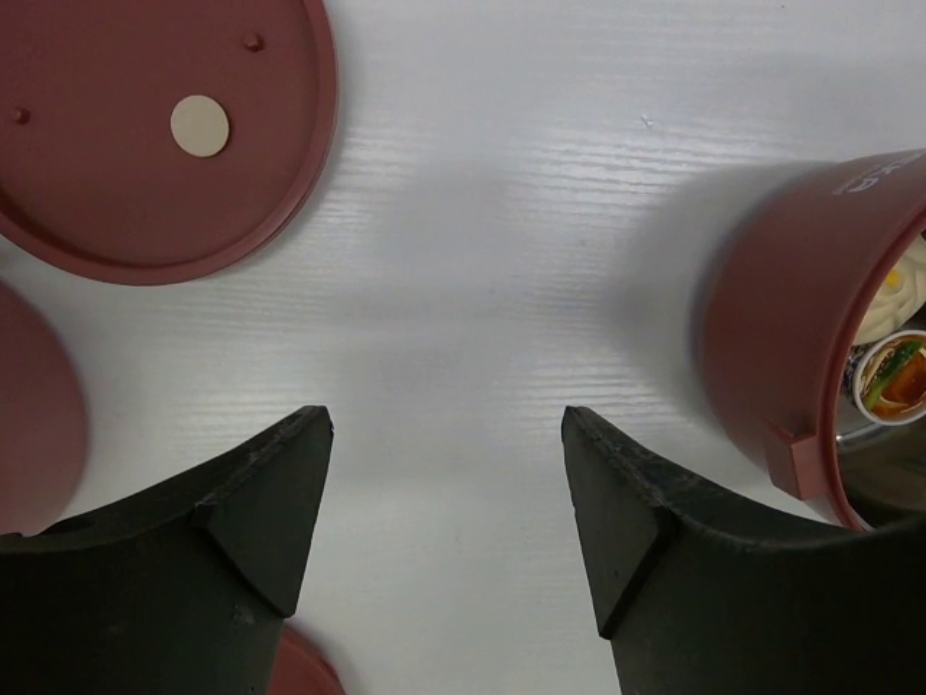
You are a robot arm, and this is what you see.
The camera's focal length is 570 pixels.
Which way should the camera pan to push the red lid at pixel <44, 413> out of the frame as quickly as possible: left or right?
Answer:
right
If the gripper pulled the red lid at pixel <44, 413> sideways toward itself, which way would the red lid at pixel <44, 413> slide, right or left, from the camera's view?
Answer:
right
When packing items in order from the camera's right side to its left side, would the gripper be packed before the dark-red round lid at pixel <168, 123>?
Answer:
yes
